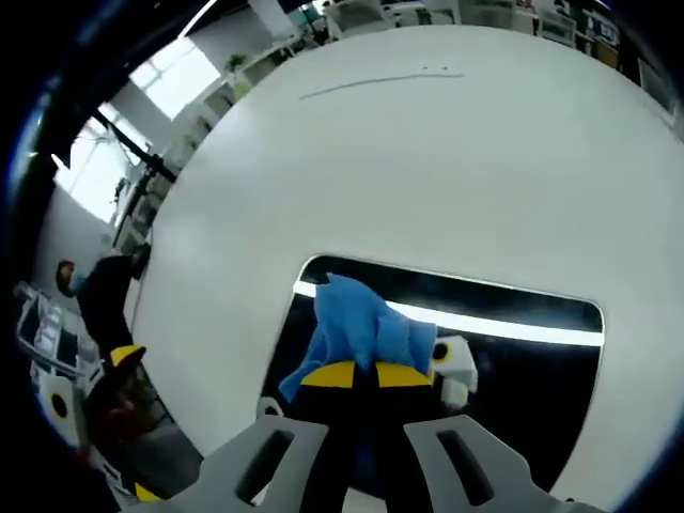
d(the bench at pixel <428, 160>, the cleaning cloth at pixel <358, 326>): 15.3 cm.
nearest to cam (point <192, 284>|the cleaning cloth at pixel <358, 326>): The cleaning cloth at pixel <358, 326>.
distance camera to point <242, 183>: 27.9 cm.
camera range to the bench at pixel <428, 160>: 17.9 cm.
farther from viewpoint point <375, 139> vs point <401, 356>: Point <375, 139>.
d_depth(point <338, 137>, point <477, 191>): 8.7 cm.
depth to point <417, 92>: 23.2 cm.
